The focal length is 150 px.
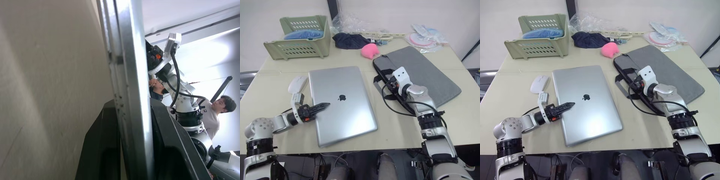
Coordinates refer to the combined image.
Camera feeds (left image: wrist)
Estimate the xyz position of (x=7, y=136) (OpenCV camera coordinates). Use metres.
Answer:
(-0.047, 0.020, 0.061)

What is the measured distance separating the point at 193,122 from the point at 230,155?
12.1 cm

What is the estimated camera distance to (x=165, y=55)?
0.340 meters

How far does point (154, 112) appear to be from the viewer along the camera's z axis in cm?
7.0

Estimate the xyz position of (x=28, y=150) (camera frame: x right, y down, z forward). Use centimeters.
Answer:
(-4.2, 2.8, 6.8)

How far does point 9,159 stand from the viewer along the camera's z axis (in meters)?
0.060

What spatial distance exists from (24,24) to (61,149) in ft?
0.244

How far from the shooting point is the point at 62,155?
8.4cm

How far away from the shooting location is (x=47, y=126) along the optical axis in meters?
0.080

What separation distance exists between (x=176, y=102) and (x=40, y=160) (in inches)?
13.94

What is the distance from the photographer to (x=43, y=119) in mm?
79

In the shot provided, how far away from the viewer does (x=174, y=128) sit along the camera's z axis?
65 millimetres

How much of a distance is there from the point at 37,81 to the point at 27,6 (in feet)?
0.153

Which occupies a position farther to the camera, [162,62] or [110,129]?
[162,62]

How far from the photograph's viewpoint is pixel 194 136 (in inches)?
14.29

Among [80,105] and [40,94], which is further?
[80,105]

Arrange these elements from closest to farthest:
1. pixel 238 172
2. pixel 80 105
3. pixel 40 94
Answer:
pixel 40 94, pixel 80 105, pixel 238 172

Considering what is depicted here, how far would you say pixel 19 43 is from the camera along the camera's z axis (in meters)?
0.077

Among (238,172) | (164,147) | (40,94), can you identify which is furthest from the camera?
(238,172)

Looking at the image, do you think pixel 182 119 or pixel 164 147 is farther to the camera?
pixel 182 119

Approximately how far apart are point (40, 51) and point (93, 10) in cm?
13.9

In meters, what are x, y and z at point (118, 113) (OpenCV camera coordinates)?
(0.000, 0.009, 0.058)
